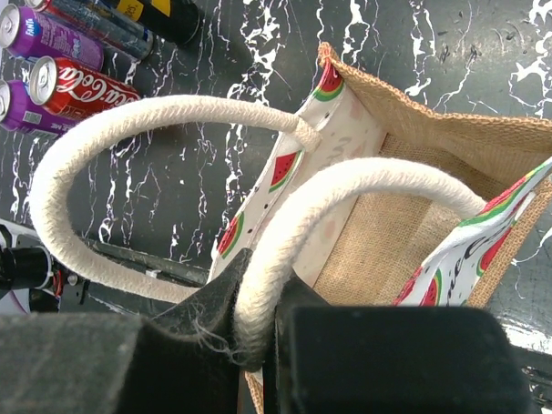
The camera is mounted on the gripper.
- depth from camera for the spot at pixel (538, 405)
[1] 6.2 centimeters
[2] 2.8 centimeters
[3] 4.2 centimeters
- [2]
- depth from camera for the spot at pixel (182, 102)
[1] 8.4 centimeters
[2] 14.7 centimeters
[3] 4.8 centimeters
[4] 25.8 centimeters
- [2]
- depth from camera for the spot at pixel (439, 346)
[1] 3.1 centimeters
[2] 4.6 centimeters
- [1]
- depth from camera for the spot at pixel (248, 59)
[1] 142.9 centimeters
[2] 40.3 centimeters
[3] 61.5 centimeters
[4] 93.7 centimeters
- [2]
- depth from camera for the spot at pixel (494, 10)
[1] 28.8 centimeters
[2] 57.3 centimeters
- [1]
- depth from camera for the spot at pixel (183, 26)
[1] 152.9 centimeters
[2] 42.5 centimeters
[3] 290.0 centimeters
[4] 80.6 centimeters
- [2]
